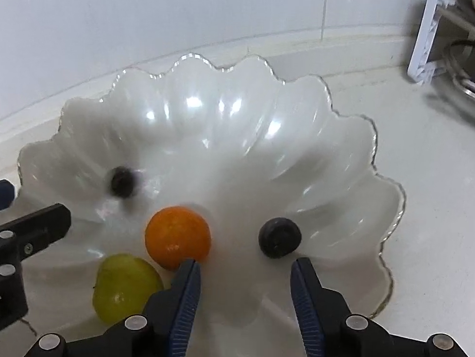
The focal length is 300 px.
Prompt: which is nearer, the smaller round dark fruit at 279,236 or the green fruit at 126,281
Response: The green fruit is the nearer one.

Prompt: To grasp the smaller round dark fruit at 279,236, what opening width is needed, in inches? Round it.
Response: I'd put it at 1 in.

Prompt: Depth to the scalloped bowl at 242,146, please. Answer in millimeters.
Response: Somewhere near 266 mm.

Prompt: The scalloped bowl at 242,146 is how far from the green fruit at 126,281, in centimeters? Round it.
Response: About 16 cm.

